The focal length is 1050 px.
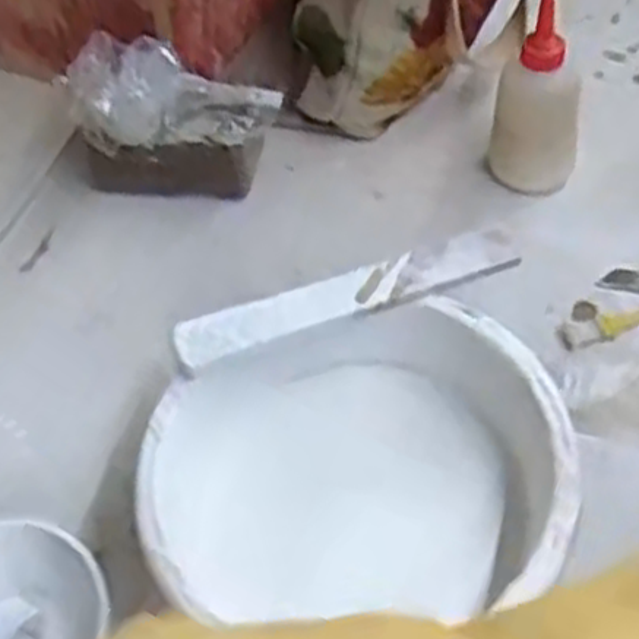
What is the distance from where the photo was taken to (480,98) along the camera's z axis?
790 mm

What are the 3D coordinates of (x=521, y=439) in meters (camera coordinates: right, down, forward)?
(0.107, 0.062, 0.567)

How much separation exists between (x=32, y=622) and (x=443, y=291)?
0.28 meters

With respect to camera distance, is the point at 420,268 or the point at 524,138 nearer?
the point at 420,268

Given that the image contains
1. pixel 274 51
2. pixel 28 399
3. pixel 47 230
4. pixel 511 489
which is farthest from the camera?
pixel 274 51

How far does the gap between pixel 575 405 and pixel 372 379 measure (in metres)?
0.15

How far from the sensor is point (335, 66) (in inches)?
30.94

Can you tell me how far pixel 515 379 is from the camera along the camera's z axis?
57.1 cm

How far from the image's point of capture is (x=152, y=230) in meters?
0.76

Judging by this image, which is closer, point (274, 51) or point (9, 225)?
point (9, 225)

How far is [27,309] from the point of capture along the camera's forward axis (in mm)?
736

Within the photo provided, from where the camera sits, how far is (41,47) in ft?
2.75

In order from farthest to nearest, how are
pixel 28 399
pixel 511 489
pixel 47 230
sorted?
1. pixel 47 230
2. pixel 28 399
3. pixel 511 489

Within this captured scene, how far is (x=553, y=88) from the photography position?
0.72 m

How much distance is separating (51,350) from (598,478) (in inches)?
14.24

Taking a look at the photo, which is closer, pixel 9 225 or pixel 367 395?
pixel 367 395

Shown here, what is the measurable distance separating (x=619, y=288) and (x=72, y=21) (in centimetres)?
46.0

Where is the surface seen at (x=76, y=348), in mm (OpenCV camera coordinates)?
(-163, 19, 715)

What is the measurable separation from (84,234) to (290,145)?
0.570ft

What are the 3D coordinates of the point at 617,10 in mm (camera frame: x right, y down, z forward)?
(255, -263, 878)

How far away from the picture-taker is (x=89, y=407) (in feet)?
2.25

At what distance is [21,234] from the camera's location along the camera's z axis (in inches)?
30.01

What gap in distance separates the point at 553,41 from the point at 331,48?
0.17 m
